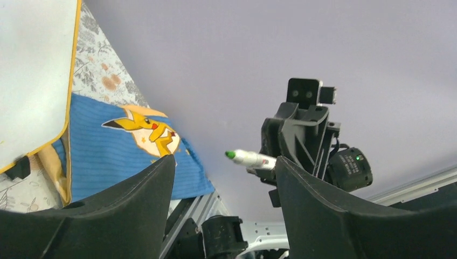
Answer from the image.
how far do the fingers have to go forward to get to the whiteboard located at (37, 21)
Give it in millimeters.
approximately 156 mm

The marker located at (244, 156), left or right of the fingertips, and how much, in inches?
0.4 in to the right

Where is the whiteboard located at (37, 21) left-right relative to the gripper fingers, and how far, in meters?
0.195 m to the left

